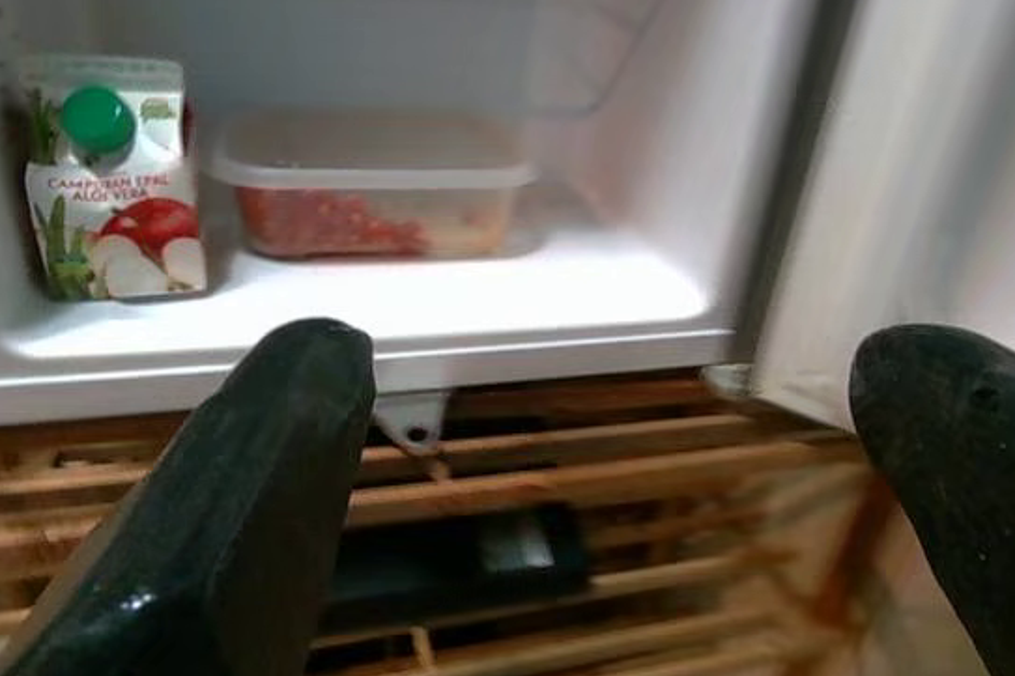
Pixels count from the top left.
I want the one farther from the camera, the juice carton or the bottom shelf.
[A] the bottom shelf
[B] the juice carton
[A]
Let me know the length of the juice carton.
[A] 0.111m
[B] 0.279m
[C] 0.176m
[A]
